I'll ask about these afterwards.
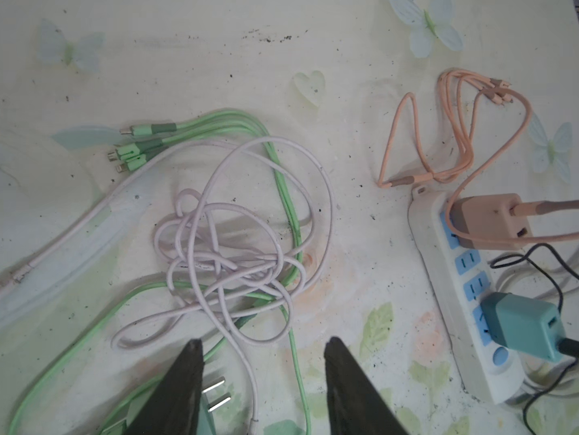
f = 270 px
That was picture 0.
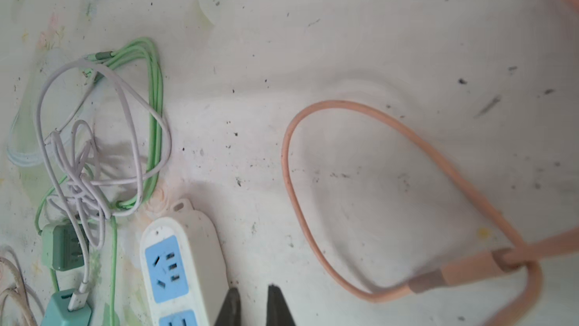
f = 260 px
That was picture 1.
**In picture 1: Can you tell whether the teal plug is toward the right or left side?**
left

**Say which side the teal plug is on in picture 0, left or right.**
right

